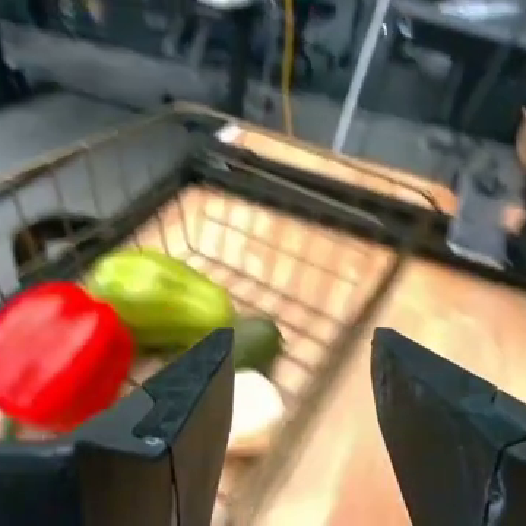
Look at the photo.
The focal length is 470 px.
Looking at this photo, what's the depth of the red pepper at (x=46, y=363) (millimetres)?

245

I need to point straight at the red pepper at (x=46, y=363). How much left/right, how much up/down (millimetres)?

left: 123; down: 74

